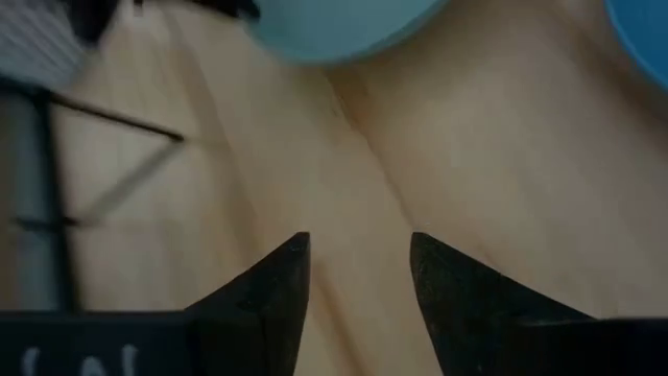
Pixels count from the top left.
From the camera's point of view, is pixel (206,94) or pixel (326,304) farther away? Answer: Pixel (206,94).
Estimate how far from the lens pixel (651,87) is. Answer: Around 6.6 inches.
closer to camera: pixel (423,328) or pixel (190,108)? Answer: Pixel (423,328).
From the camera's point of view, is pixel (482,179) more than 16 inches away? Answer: No.
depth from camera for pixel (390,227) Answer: Around 8.7 inches.
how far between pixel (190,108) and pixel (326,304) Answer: Around 9.2 inches.
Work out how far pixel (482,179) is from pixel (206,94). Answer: Around 10.3 inches.
